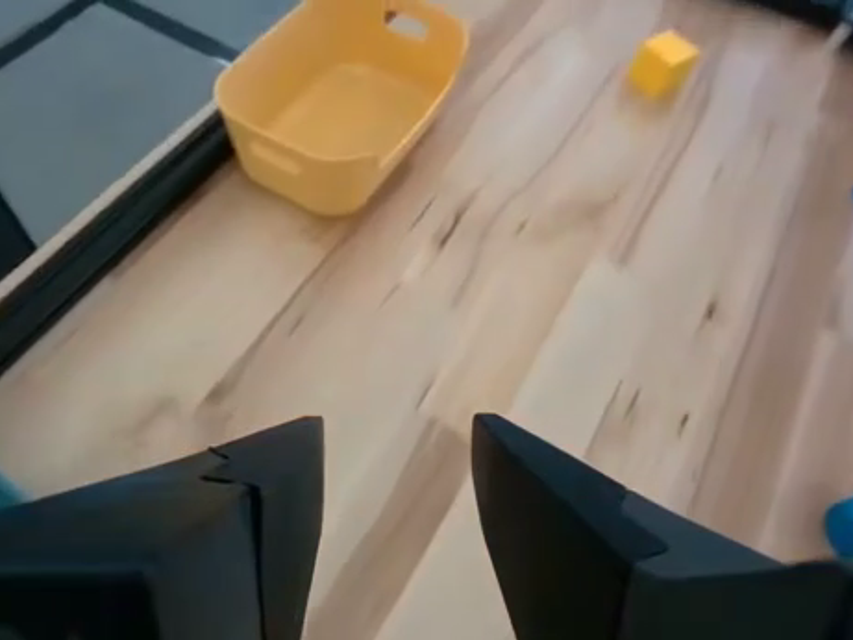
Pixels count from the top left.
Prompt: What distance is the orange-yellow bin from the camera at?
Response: around 41.7 cm

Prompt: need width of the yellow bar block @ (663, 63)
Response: around 3.7 cm

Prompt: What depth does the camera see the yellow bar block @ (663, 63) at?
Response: around 41.4 cm

